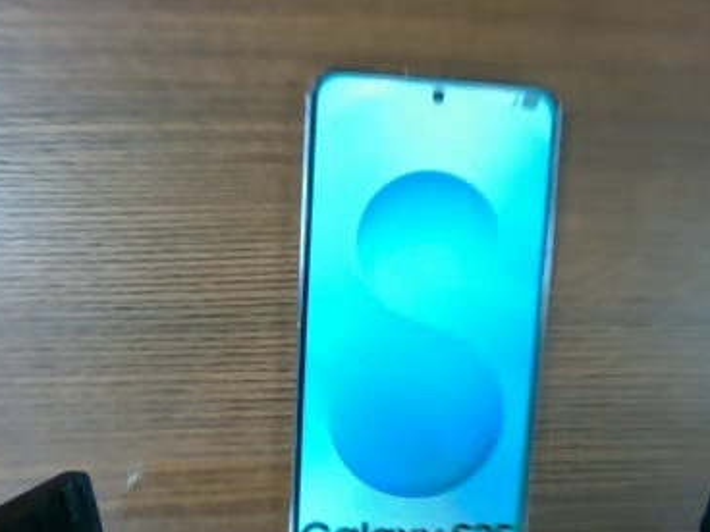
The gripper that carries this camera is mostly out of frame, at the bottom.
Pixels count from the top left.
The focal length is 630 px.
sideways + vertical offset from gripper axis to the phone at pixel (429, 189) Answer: Slide 0.007 m right and 0.019 m up.
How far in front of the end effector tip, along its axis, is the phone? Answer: Roughly 0.100 m.
